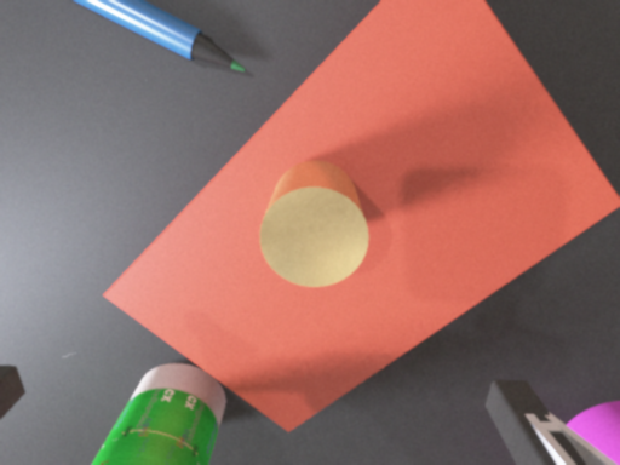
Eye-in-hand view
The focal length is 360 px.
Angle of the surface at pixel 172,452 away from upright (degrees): 0
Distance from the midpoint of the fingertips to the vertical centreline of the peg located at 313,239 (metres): 0.027
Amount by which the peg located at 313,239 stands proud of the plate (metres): 0.030
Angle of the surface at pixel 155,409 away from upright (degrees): 0
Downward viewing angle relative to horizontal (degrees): 67
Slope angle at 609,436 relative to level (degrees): 82
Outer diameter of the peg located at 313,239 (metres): 0.027
